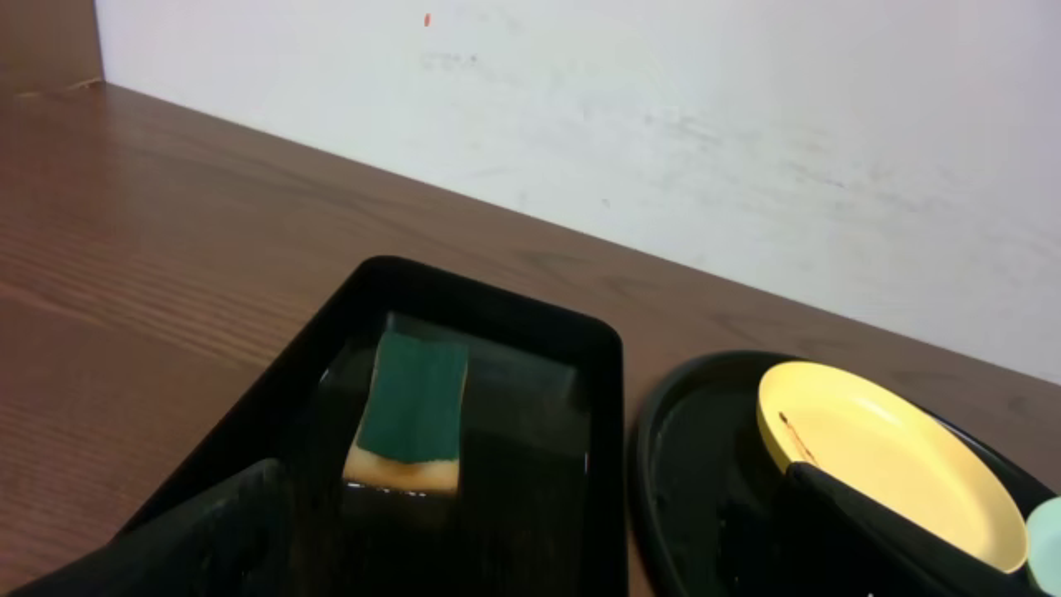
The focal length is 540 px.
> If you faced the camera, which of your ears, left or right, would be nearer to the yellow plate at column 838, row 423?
left
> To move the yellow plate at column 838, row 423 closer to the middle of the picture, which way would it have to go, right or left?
left
